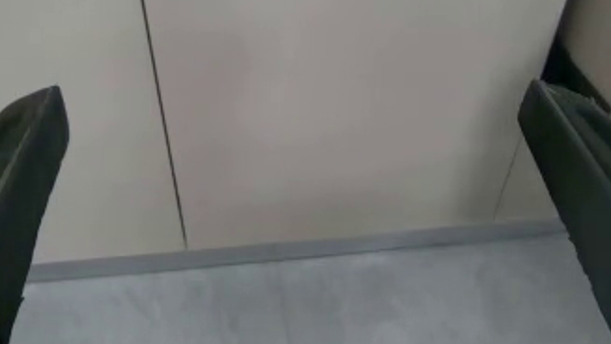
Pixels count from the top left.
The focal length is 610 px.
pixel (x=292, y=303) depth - 84.3 centimeters
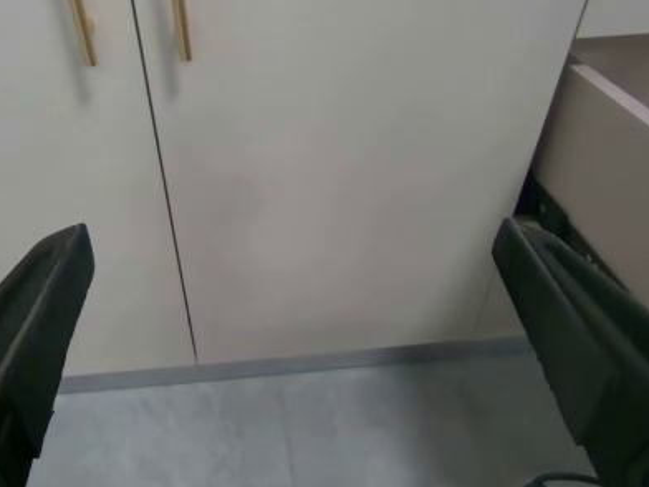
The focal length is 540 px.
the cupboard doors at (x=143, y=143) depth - 51.4 centimeters
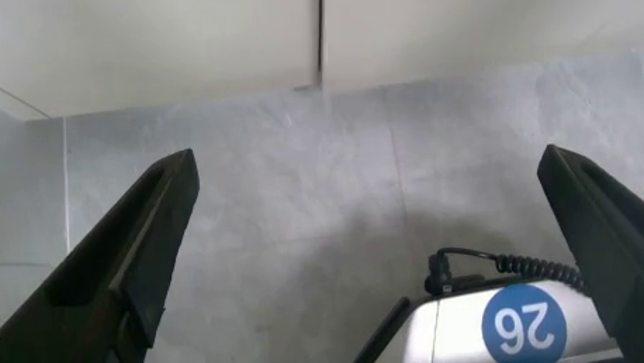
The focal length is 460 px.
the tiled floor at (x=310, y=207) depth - 75.4 centimeters
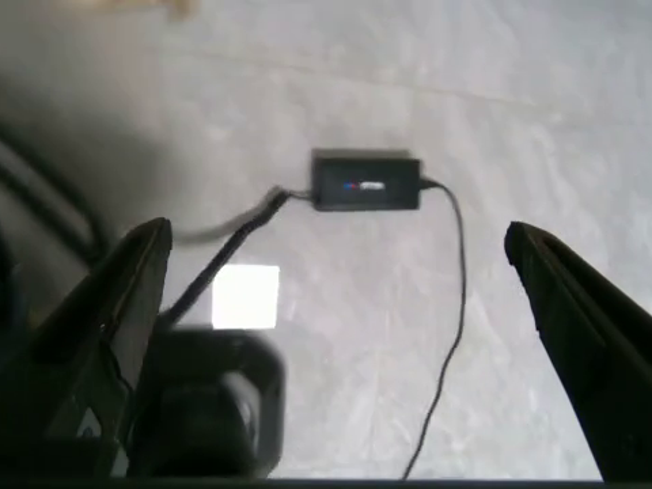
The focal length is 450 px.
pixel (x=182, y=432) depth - 28.3 centimeters
